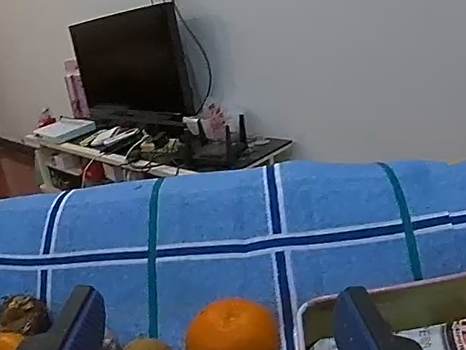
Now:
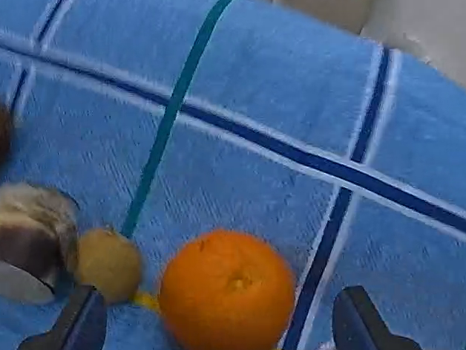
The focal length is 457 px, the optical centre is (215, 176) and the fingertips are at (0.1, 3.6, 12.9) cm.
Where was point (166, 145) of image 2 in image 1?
[156, 279]
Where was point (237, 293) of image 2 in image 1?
[233, 323]
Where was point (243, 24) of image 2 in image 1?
[174, 190]
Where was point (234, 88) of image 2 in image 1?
[185, 228]
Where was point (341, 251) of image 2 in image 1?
[296, 290]
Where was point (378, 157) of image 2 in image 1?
[289, 224]
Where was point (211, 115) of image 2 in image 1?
[177, 249]
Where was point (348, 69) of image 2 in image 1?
[249, 185]
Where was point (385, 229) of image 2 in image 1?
[317, 263]
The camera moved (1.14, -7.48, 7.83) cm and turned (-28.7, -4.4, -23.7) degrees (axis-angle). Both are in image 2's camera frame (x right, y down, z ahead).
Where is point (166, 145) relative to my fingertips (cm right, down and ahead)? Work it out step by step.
Same point in image 1: (156, 279)
Lens distortion: small
With the camera's turn undone = (156, 279) rotated by (28.7, 4.4, 23.7) degrees = (201, 25)
Disparity in y = 25 − 145 = -120 px
Pixels from centre = 25 − 176 = -151 px
Depth = (focal length × move down − pixels from centre × move ahead) / disparity = (457 × (-7.48) − (-151) × 7.83) / (-120) = (-3418.36 − (-1182.33)) / (-120) = -2236.03 / (-120) = 18.6 cm
Right of the camera = (x − centre x) × depth / focal length = (166 − 215) × 18.6 / 457 = -2.0 cm
Down from the camera = (y − centre y) × depth / focal length = (145 − 176) × 18.6 / 457 = -1.3 cm
From the fingertips = (right, down, depth) − fingertips = (-2.0, -1.3, 18.6) − (0.1, 3.6, 12.9) = (-2.1, -4.9, 5.7) cm
Between the fingers? no
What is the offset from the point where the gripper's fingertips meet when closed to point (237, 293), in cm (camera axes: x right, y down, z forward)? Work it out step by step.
Same point in image 1: (233, 323)
Lens distortion: small
With the camera's turn undone = (233, 323) rotated by (28.7, 4.4, 23.7) degrees = (255, 97)
Disparity in y = 97 − 293 = -196 px
Pixels from centre = 97 − 176 = -79 px
Depth = (focal length × move down − pixels from centre × move ahead) / disparity = (457 × (-7.48) − (-79) × 7.83) / (-196) = (-3418.36 − (-618.57)) / (-196) = -2799.79 / (-196) = 14.3 cm
Right of the camera = (x − centre x) × depth / focal length = (237 − 215) × 14.3 / 457 = 0.7 cm
Down from the camera = (y − centre y) × depth / focal length = (293 − 176) × 14.3 / 457 = 3.7 cm
From the fingertips = (right, down, depth) − fingertips = (0.7, 3.7, 14.3) − (0.1, 3.6, 12.9) = (0.6, 0.1, 1.4) cm
Between the fingers? maybe
